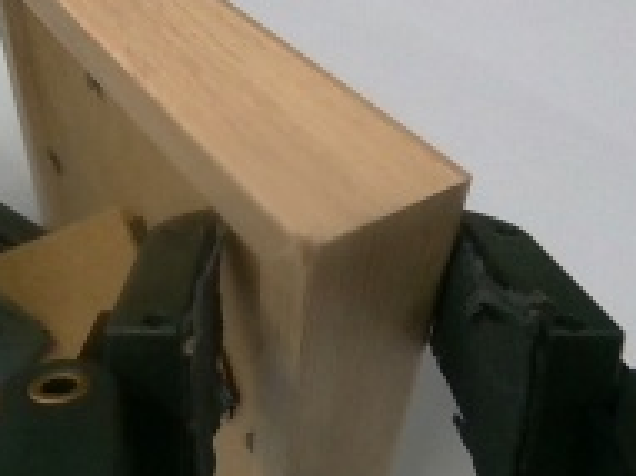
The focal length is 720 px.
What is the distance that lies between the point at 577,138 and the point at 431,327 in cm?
18.6

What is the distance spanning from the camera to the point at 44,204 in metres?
0.223

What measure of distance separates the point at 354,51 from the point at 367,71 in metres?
0.016

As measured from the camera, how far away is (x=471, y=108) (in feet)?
0.919

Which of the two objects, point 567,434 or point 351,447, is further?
point 351,447

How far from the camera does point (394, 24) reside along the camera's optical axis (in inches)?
12.73

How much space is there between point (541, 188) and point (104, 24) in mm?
174

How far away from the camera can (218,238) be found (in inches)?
3.57

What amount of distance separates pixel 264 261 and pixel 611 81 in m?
0.239

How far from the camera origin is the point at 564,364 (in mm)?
74

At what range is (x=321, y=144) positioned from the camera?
89 mm

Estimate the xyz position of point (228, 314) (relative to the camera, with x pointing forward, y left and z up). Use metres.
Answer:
(0.099, 0.013, -0.011)

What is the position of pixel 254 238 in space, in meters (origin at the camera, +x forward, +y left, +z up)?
(0.084, 0.008, 0.000)

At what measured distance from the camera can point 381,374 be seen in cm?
9.8

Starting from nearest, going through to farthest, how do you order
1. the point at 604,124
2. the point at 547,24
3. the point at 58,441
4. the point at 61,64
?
the point at 58,441 < the point at 61,64 < the point at 604,124 < the point at 547,24

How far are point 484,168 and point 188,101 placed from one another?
179 millimetres

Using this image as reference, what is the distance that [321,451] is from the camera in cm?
10.0

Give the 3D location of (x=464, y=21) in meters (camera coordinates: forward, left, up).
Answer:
(0.319, -0.063, 0.094)

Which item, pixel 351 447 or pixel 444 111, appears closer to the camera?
pixel 351 447

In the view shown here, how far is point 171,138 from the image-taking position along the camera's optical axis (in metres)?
0.095

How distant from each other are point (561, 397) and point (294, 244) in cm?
3.1

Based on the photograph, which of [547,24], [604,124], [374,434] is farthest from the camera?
[547,24]
